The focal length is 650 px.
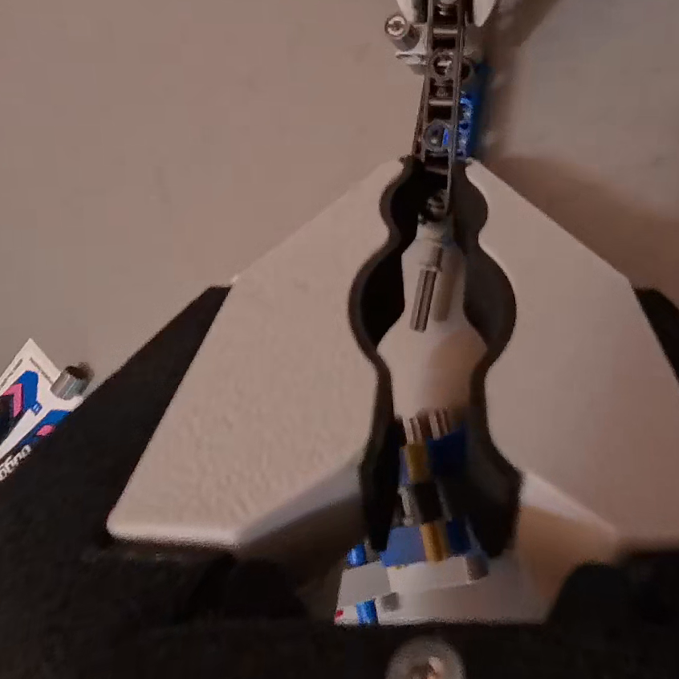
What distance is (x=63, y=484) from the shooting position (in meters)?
0.08

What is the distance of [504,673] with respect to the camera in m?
0.05

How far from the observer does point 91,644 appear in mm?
64

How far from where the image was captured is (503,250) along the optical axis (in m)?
0.10

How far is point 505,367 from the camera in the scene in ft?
0.27

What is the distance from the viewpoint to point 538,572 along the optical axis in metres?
0.08

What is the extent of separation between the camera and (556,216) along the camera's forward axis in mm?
161

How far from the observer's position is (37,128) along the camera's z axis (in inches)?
9.14
